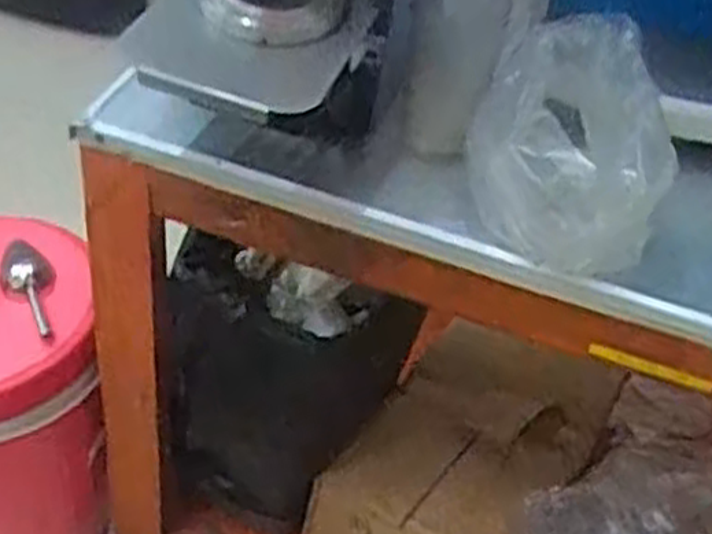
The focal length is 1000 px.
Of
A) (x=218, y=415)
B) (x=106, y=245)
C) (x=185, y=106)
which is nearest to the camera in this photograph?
(x=185, y=106)

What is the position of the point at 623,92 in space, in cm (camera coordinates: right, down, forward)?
(22.9, -14.9, 86.2)

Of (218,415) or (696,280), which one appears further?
(218,415)

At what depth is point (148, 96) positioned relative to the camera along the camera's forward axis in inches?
30.18

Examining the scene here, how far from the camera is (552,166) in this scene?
0.789 metres

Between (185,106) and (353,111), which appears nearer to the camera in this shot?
(185,106)

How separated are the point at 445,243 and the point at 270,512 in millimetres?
691

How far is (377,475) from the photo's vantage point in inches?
50.73

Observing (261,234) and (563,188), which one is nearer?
(563,188)

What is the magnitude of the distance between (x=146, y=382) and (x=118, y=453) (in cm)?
14.3

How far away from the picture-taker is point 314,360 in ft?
3.923

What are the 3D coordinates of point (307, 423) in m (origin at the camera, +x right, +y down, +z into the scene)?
(-0.062, 0.200, 1.281)

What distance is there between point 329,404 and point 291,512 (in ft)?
0.616

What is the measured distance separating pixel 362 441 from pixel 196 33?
633mm

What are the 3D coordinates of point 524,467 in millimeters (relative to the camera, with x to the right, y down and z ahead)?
(233, 277, 1394)

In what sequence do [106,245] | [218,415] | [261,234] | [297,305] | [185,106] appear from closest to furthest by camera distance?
[185,106], [261,234], [106,245], [297,305], [218,415]

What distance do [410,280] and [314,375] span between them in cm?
34.8

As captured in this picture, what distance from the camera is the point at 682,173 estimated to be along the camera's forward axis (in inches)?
32.54

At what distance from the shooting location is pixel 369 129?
0.960 metres

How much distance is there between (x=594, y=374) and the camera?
1.395 metres

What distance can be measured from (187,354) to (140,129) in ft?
1.277

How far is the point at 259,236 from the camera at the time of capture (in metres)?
0.881

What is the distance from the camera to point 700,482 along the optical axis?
1.466 meters
